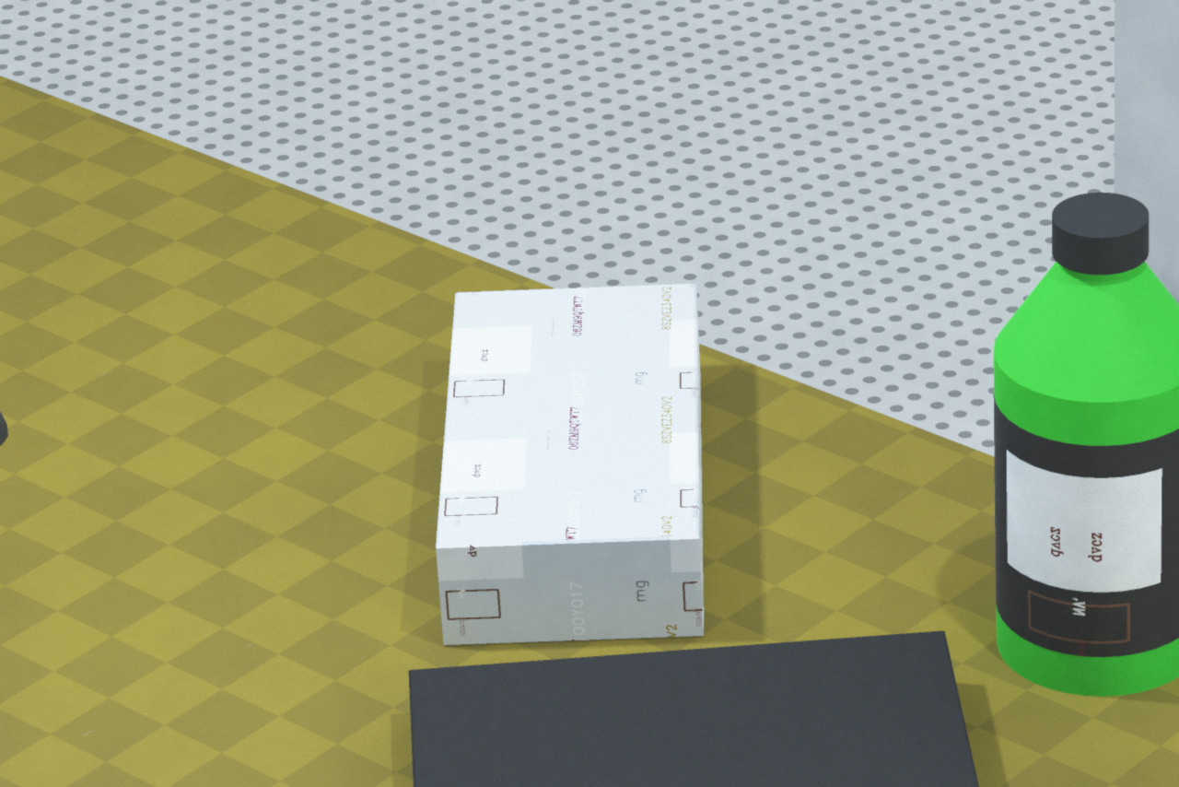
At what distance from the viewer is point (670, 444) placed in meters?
1.611

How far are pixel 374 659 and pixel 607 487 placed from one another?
0.096m

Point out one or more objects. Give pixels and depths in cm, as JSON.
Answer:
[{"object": "box", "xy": [572, 467], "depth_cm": 160.1}]

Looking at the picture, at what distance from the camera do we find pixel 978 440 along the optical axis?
3294 millimetres

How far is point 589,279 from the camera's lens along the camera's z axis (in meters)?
3.521

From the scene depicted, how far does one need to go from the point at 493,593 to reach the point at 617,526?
4.6 cm

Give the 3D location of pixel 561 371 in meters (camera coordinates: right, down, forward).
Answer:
(-0.010, -0.007, 1.657)

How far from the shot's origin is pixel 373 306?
5.858 feet

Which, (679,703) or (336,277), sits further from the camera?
(336,277)

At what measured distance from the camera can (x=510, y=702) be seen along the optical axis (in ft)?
4.973

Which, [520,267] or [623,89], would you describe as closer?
[520,267]

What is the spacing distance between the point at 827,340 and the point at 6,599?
6.045 ft

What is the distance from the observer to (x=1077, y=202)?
1.496m

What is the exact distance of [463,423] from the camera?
64.19 inches

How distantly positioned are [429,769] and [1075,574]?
0.213 metres

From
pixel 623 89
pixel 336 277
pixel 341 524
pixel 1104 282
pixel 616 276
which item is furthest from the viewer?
pixel 623 89

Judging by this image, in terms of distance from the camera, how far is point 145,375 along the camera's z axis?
1.749 meters

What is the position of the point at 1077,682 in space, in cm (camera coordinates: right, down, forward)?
(15.6, 9.2, 153.7)
